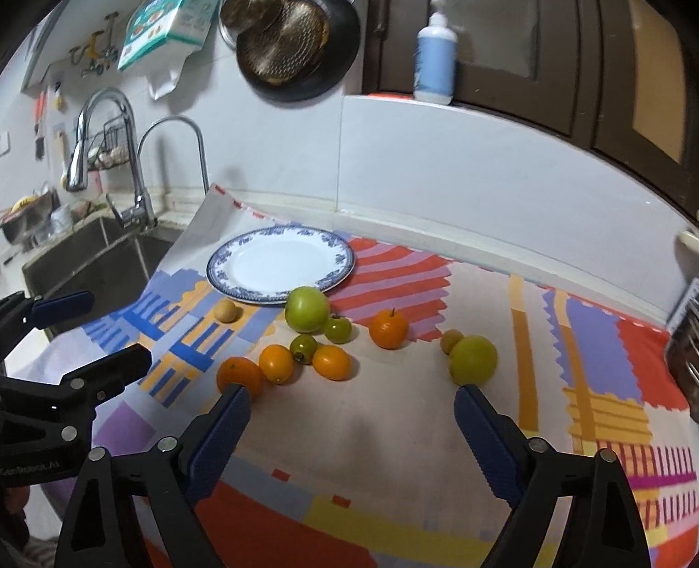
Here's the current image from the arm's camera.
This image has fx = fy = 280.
Camera-to-spot at (412, 496) range? Use m. Answer: Its depth is about 0.162 metres.
Could you estimate how much farther the spot at (407, 151) is from the camera than the spot at (312, 543)? Use m. Answer: 0.257 metres behind.
how far away is the spot at (348, 382) from the camera in this shot
Use m. Answer: The depth is 0.251 metres.
Which is further into the scene, the spot at (485, 433) or the spot at (457, 494)? Answer: The spot at (457, 494) is deeper.
How much distance separates the camera from the spot at (394, 518)? Use m. Answer: 0.147 metres or so.
The spot at (485, 433) to the spot at (312, 543), how far? Use m. Answer: Around 0.155 metres, point to point.
